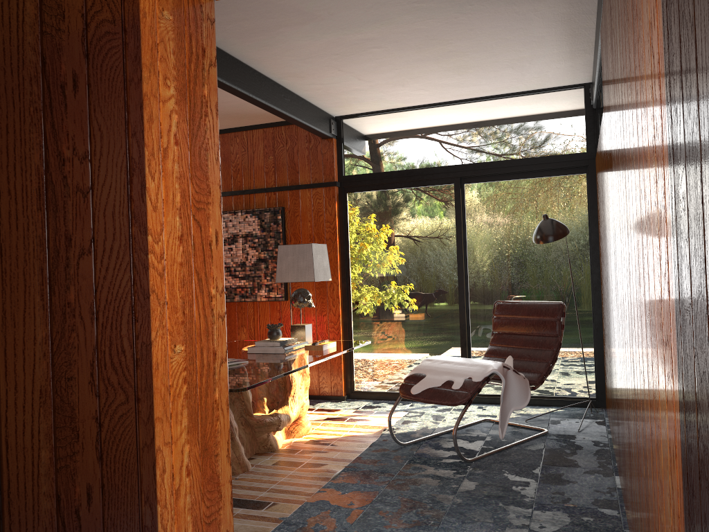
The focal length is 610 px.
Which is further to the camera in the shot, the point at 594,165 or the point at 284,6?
the point at 594,165

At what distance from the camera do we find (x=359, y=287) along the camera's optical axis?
556 cm

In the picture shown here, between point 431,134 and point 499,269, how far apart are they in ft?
4.25

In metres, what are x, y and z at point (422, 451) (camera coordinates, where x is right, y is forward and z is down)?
(0.43, 3.89, 1.17)

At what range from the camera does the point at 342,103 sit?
5192 millimetres

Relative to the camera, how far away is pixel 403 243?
541 cm

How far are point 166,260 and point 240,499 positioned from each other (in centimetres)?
204

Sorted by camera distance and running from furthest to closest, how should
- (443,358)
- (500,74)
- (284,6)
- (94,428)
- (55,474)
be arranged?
(500,74), (443,358), (284,6), (94,428), (55,474)

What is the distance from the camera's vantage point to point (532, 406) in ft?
16.4

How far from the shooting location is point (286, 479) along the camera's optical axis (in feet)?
11.3

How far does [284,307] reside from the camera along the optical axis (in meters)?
5.73

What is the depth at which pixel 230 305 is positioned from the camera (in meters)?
5.92

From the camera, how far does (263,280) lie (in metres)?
5.73

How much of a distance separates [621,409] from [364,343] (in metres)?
1.98

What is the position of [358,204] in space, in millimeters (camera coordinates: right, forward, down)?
(34, 5554, -560)

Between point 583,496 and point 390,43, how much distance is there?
9.25 ft

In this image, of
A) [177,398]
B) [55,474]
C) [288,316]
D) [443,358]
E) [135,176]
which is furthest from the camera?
[288,316]

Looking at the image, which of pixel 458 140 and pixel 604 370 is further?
pixel 458 140

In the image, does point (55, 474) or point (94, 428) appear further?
point (94, 428)

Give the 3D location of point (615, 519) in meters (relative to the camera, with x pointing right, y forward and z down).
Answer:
(1.17, 2.74, 1.13)

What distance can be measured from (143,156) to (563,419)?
13.0ft

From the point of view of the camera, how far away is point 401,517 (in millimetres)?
2852

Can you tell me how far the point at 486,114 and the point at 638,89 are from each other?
12.4 feet
